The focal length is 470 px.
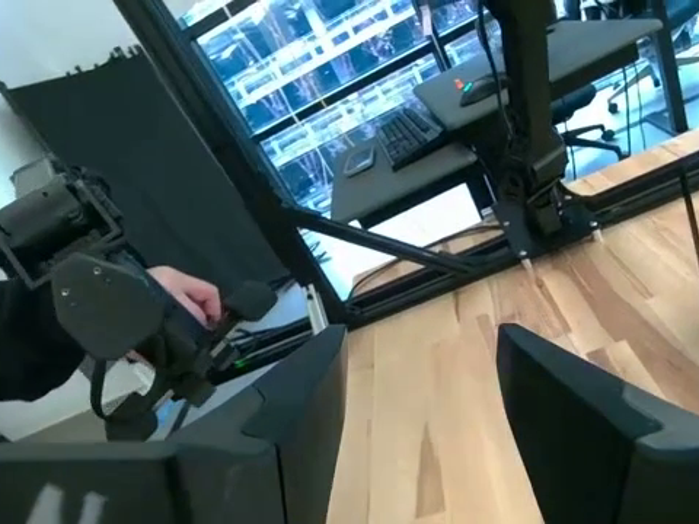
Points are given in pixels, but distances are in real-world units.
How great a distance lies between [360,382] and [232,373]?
300 mm

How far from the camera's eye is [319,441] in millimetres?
77

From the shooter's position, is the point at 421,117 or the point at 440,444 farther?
the point at 421,117

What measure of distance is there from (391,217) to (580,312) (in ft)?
1.908

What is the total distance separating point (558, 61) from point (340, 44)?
2.901 m

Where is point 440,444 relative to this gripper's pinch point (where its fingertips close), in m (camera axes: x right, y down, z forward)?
(0.083, 0.183, 0.406)

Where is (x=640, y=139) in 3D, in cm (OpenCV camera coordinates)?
(173.5, -73.5, 269.5)

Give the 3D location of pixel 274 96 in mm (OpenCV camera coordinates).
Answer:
(-600, -1341, 3878)

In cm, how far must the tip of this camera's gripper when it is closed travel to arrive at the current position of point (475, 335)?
55.5

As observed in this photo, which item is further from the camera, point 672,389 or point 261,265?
point 261,265

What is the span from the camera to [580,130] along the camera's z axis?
2942 millimetres

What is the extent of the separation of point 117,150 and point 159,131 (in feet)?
0.921

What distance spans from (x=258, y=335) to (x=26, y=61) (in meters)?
3.066

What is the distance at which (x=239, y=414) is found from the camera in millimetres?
65

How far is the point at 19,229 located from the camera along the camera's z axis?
0.333 m

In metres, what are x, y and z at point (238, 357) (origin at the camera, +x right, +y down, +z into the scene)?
(-0.202, 0.174, 0.881)

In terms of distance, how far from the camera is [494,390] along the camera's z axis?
1.764 ft

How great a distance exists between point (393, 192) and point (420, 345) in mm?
497

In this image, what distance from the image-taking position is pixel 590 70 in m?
0.944

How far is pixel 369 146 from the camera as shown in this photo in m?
1.515

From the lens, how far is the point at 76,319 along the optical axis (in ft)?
0.983

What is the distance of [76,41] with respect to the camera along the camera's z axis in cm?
315.5

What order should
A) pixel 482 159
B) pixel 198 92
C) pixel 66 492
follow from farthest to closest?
pixel 482 159
pixel 198 92
pixel 66 492

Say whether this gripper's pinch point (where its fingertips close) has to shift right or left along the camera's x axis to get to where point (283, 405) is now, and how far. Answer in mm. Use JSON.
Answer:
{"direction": "left", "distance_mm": 27}

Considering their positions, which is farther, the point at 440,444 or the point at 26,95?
the point at 26,95

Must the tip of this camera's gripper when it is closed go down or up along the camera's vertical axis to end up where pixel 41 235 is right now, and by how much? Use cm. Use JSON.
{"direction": "up", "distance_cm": 3.7}

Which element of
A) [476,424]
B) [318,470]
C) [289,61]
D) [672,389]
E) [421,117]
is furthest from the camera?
[289,61]
